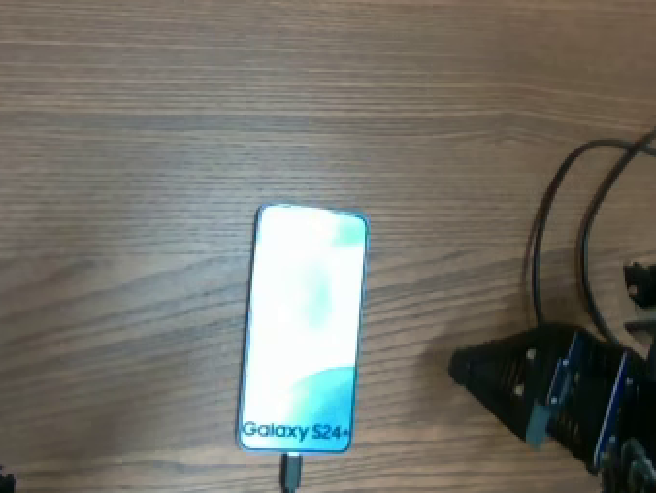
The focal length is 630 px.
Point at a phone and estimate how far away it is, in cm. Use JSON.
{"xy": [311, 247], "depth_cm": 41.7}
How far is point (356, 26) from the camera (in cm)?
44.7
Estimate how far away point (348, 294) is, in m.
0.421
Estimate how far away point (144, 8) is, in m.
0.407
